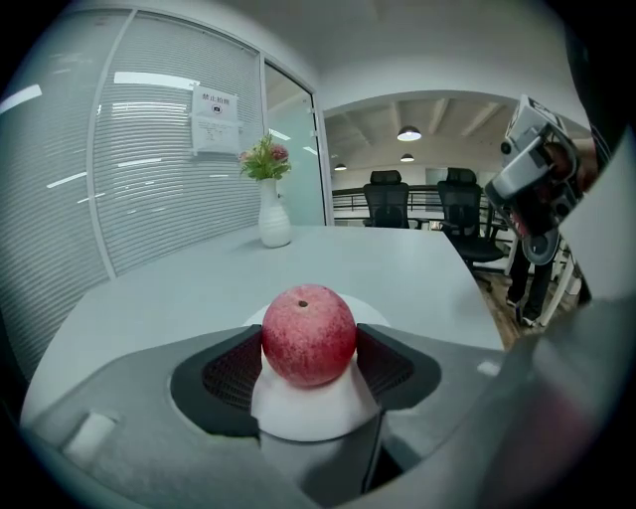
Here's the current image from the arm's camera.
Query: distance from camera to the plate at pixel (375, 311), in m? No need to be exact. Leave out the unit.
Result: 0.15
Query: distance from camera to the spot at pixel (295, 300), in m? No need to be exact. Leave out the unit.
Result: 0.09
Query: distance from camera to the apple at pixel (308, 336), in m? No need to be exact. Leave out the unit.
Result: 0.08
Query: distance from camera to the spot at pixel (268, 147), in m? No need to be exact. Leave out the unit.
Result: 0.34
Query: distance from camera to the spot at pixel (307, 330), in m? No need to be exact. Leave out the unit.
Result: 0.08
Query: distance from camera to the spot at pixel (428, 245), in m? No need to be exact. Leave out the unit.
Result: 0.33
